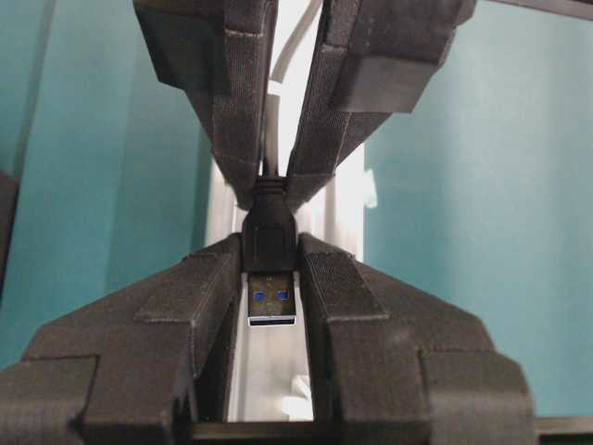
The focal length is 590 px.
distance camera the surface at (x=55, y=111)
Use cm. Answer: 26.8
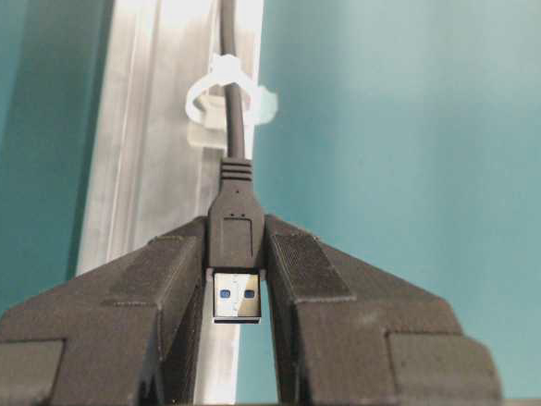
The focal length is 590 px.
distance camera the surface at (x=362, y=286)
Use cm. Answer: 9.4
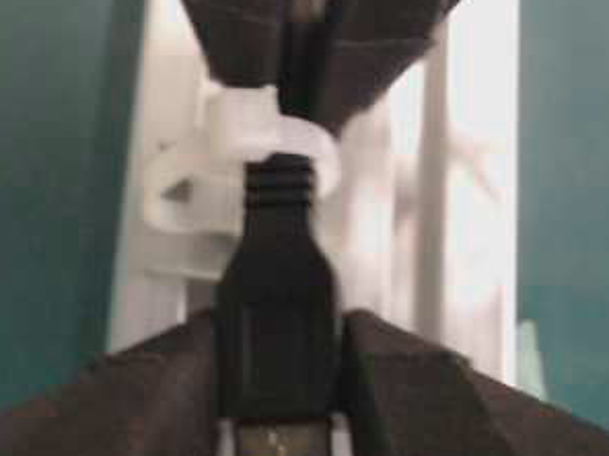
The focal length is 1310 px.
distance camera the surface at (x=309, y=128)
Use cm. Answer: 16.7
